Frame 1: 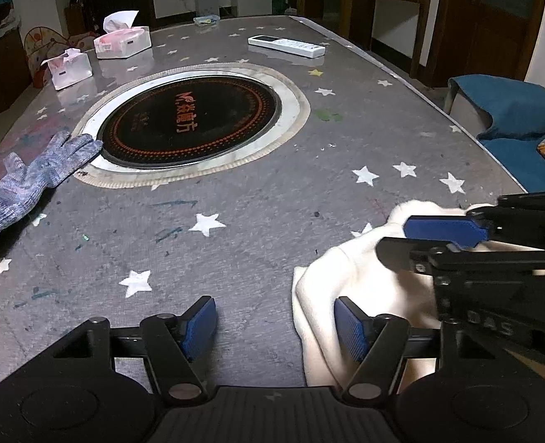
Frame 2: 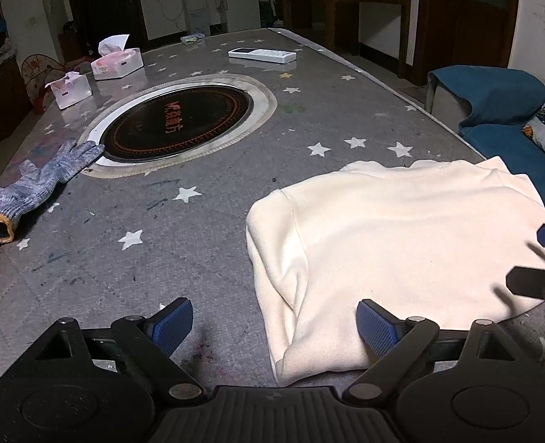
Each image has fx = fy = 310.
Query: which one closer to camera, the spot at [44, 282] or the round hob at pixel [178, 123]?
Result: the spot at [44, 282]
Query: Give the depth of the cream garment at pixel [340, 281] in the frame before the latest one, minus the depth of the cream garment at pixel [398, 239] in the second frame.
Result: -0.047 m
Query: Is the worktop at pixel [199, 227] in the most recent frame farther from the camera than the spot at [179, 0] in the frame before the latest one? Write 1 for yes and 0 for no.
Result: 0
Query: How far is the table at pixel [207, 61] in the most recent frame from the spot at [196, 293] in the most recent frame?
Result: 0.591 m
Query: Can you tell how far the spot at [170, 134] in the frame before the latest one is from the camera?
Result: 0.324 m
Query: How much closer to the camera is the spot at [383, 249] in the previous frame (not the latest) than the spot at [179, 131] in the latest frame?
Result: 0.222 m
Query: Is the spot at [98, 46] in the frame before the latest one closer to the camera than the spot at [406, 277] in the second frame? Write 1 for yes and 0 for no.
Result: 0
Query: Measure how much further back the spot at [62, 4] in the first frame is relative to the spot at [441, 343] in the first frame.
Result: 2.320 m
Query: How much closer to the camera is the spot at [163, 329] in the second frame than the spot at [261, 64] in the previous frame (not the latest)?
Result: 0.357 m
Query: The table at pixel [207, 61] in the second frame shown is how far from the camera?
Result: 0.619 m
